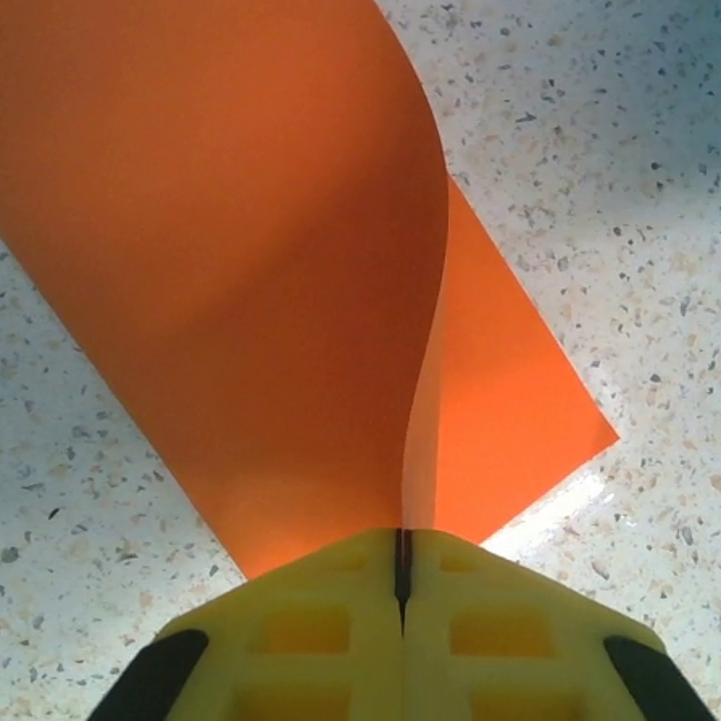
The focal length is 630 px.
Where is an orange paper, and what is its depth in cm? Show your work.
Pixel: (194, 136)
Edge pixels: (67, 326), (415, 77)
Size in the image = √((415 − 67)² + (326 − 77)²) = 428 px
True size ≈ 10.1 cm
Distance = focal length × true size / size in the image = 630 × 10.1 / 428 = 14.9 cm
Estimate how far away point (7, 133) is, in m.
0.138
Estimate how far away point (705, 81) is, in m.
0.171
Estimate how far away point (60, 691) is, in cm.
13.9
